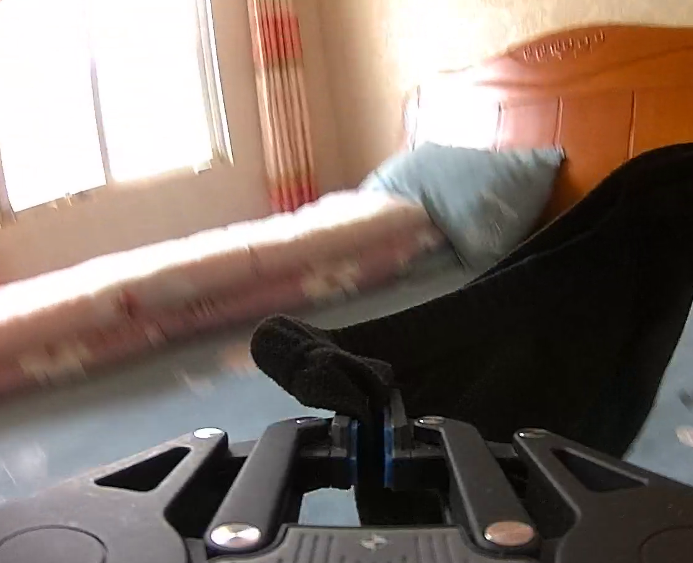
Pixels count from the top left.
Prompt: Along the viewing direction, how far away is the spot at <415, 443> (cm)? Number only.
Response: 9.8

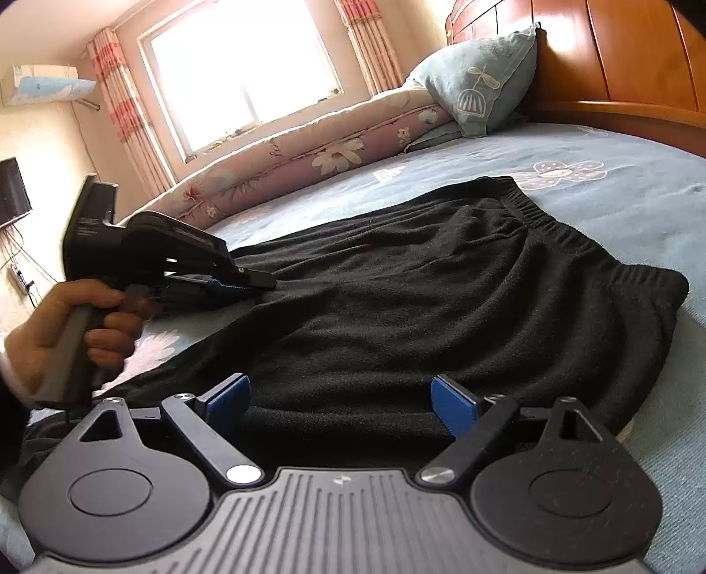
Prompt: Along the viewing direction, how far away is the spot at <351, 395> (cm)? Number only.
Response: 16.5

